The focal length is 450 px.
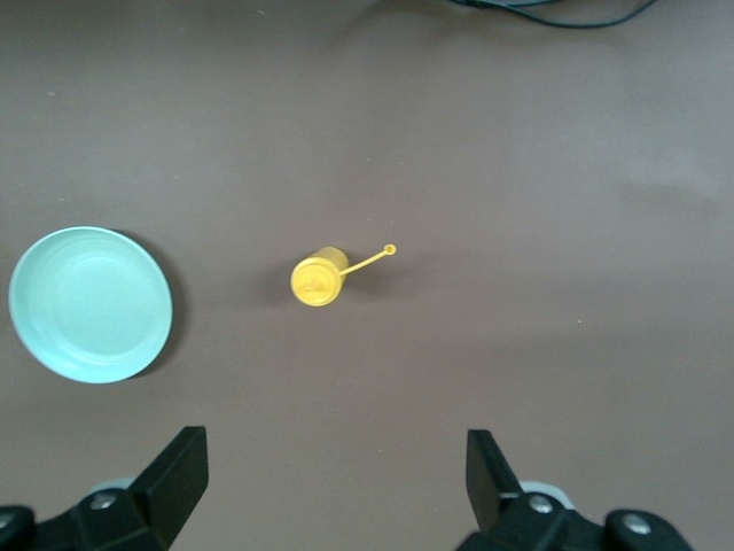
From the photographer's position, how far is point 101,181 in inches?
21.60

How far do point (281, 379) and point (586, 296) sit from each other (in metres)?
0.41

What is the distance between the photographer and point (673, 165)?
21.57 inches

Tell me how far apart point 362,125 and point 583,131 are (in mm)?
271

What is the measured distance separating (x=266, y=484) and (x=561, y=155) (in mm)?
581

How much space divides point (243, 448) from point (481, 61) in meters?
0.58

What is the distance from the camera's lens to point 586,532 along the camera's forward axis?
0.10 m

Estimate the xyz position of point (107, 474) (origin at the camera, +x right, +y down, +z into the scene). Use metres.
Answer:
(-0.362, 0.272, 0.605)

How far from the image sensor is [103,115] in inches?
21.17

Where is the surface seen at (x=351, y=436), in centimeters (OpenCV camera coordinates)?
(-2.5, 21.5, 59.7)

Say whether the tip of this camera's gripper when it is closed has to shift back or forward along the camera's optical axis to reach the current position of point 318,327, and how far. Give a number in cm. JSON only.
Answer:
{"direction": "forward", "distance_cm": 41.1}

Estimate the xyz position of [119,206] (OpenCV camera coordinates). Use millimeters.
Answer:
(-314, -90, 553)

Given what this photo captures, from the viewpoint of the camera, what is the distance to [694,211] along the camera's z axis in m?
0.56

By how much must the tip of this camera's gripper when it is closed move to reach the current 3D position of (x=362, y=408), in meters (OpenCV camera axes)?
(0.002, 0.114, 0.427)

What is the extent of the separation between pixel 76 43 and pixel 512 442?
745 millimetres

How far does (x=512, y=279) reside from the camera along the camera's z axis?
1.859 feet

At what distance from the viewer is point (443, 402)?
0.59 metres

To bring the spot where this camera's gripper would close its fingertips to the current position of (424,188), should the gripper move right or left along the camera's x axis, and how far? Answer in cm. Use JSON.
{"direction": "right", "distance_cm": 7.9}

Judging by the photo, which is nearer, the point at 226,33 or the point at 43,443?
the point at 226,33

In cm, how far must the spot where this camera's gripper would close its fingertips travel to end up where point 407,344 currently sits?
41.9

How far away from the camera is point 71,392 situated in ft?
1.93

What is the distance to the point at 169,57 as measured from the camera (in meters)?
0.53

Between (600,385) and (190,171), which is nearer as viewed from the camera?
(190,171)

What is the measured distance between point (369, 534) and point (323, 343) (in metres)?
0.28

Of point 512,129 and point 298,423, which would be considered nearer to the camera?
point 512,129
